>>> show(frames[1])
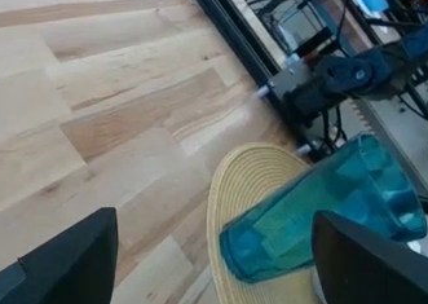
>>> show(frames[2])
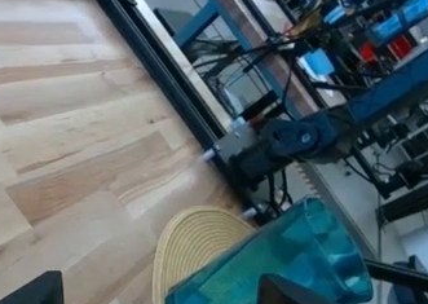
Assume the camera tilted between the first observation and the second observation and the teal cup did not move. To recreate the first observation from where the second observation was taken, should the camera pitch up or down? down
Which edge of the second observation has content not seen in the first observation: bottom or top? top
